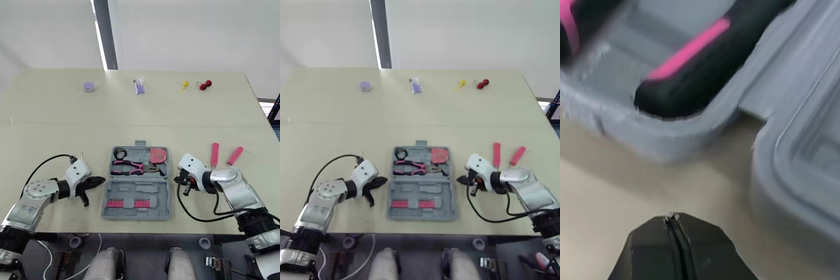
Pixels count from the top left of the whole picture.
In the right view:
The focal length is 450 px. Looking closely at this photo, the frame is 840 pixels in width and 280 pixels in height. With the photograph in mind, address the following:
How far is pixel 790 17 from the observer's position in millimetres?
122

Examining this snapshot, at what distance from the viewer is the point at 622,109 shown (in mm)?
102

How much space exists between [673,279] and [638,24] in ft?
0.27

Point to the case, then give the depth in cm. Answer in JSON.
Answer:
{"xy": [649, 135], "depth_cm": 9.8}

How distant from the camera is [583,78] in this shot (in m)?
0.12

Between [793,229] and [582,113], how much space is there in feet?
0.18

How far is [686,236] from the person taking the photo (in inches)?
3.44

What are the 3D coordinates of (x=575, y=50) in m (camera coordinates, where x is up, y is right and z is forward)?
(0.023, -0.033, 0.119)

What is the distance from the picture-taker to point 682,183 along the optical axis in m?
0.11

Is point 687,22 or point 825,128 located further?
point 687,22

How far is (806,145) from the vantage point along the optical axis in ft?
0.33

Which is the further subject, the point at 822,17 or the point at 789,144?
the point at 822,17

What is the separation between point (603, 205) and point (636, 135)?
0.76 inches

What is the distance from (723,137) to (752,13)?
3.5 cm

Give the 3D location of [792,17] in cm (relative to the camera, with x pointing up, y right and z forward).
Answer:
(3.0, 2.3, 12.2)

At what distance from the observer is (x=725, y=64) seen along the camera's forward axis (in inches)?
4.57

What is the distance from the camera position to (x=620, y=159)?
113 mm
